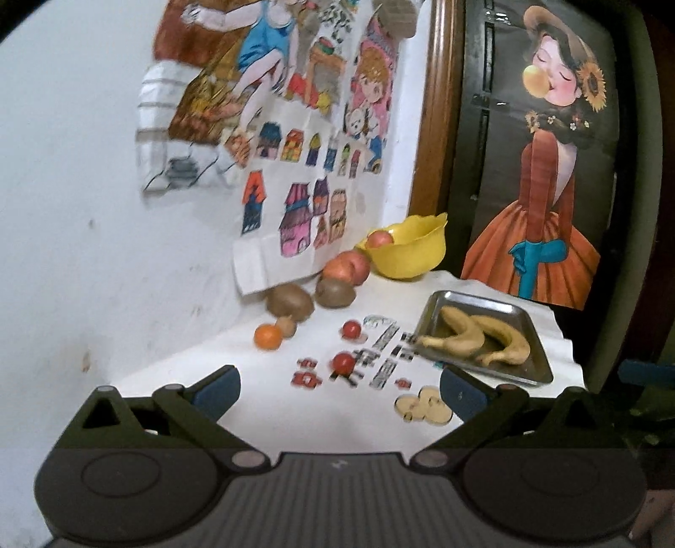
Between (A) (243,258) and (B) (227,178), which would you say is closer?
(B) (227,178)

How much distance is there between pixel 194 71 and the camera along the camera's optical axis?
218 millimetres

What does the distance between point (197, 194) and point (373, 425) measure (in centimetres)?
28.3

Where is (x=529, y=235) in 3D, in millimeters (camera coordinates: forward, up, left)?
(961, 204, -683)

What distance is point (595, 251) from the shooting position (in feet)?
3.015

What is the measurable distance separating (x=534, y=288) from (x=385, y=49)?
95.3cm

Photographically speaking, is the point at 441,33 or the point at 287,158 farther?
the point at 441,33

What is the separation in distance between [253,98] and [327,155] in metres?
0.203

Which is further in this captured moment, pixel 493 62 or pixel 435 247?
pixel 493 62

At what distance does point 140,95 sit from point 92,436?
0.264 meters

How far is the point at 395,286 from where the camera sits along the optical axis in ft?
2.181

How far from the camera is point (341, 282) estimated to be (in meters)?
0.496

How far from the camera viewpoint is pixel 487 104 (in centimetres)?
84.7

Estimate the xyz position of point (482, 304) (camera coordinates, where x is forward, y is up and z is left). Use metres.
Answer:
(0.602, -0.027, -0.297)

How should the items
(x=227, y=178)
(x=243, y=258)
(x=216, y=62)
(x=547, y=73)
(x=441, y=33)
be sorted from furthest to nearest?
(x=547, y=73)
(x=441, y=33)
(x=243, y=258)
(x=227, y=178)
(x=216, y=62)

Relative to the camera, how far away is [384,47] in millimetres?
555

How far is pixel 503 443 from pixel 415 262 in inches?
23.88

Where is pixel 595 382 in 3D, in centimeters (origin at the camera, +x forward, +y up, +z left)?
(96.1, -39.0, -109.4)

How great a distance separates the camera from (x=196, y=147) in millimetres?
264

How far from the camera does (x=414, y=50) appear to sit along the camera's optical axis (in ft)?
2.230

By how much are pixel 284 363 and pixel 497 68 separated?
1163 mm

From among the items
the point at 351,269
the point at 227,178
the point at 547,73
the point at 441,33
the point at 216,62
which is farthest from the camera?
the point at 547,73

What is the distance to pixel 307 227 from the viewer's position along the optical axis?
0.492m
